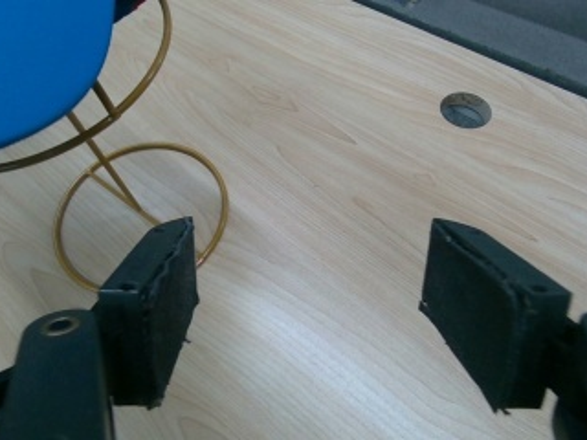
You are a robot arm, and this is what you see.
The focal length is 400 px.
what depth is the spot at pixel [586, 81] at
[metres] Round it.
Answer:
The camera is 1.29 metres from the spot at pixel [586, 81].
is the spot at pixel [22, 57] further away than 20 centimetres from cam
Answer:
no
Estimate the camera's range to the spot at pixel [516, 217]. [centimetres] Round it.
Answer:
Roughly 35 centimetres from the viewpoint.
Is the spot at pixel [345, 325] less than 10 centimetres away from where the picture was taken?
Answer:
no
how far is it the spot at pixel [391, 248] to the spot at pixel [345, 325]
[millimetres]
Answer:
My estimate is 76 millimetres.
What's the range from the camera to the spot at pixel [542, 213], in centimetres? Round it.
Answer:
Around 35 centimetres.
